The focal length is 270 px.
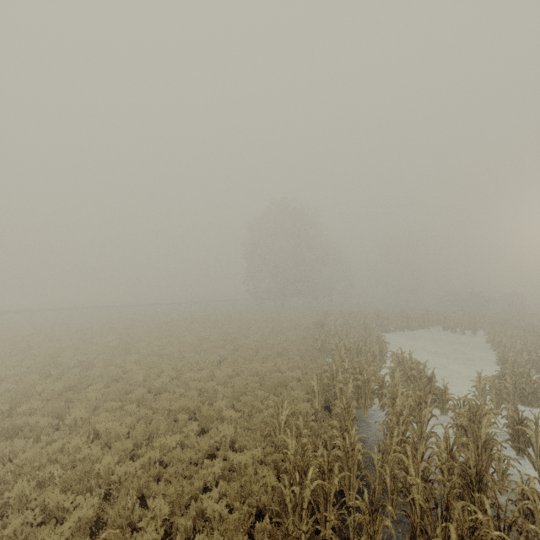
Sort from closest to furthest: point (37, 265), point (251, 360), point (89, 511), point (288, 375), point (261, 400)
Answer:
point (89, 511), point (261, 400), point (288, 375), point (251, 360), point (37, 265)

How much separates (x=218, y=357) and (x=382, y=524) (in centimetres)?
1245

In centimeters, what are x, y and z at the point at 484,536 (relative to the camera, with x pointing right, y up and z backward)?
(333, -413, -419)

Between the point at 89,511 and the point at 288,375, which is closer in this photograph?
the point at 89,511

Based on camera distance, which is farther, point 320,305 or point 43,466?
point 320,305

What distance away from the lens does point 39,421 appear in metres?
9.00

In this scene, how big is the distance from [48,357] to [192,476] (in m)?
13.1

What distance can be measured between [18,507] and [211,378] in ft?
24.8

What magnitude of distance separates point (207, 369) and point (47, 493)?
8422 millimetres

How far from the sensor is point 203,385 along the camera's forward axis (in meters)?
11.2

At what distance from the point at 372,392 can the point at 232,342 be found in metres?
11.7

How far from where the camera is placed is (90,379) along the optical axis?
12594 millimetres

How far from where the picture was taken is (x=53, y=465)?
269 inches

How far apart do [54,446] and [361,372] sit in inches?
406

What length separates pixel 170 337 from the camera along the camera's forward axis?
2030 centimetres

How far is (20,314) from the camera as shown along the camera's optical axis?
3238 centimetres

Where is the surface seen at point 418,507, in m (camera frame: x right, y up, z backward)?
(2.91, -4.66, -5.30)

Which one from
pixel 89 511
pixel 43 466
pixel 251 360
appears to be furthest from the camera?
pixel 251 360

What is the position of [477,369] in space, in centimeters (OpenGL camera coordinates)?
(1371, -653, -1780)

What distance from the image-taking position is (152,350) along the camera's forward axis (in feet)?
54.3

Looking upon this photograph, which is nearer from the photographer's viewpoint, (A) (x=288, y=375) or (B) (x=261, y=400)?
(B) (x=261, y=400)
